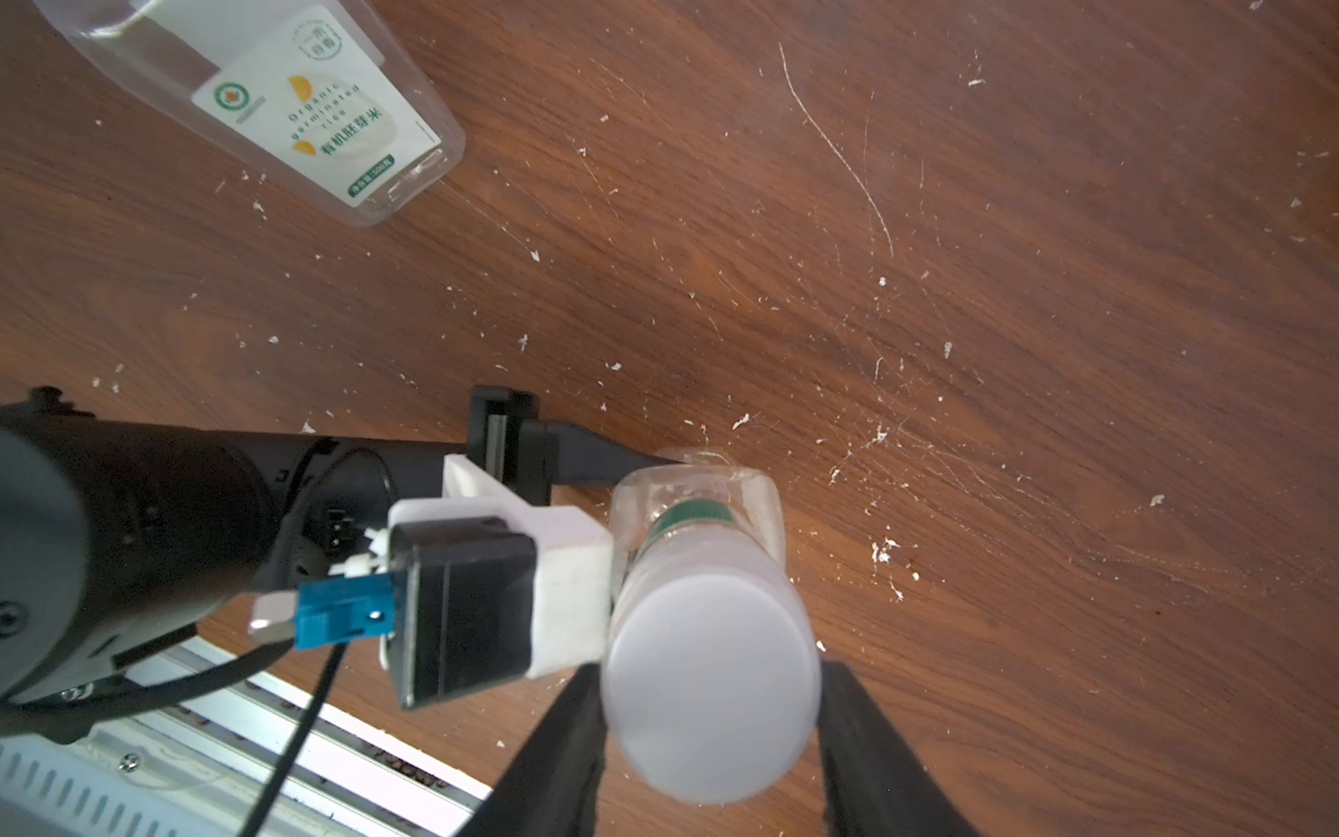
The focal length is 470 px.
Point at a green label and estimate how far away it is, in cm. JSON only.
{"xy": [379, 169], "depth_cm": 24.8}
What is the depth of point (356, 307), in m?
0.28
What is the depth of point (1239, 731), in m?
0.31
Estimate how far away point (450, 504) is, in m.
0.12
